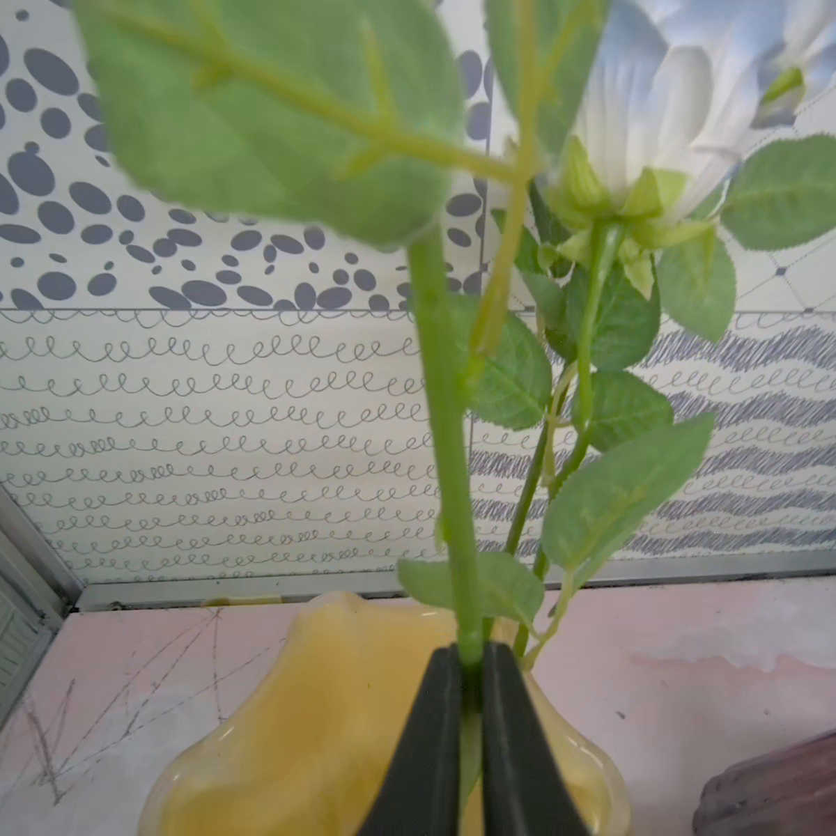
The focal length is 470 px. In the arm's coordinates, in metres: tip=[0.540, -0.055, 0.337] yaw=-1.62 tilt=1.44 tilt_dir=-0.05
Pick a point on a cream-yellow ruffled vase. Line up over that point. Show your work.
Cream-yellow ruffled vase: at (286, 773)
Spot straight below the gripper: (471, 672)
Gap right in the image: about -0.068 m
Gap up in the image: about 0.024 m (as if seen from straight overhead; perspective puts the point's pixel below the landing spot)
Image right, in the arm's axes = (cos(yaw), sin(yaw)) = (cos(-1.62), sin(-1.62)) = (-0.049, -0.999)
Image up, in the arm's axes = (-sin(yaw), cos(yaw)) = (0.999, -0.049)
Move = gap right * image right + gap up * image up = -0.068 * (-0.049, -0.999) + 0.024 * (0.999, -0.049) = (0.027, 0.067) m
Goal = tip + move = (0.540, -0.055) + (0.027, 0.067) = (0.567, 0.012) m
Distance to move = sqrt(0.027^2 + 0.067^2) = 0.072 m
Lined up already (within 0.02 m)? 0.072 >= 0.02, so no
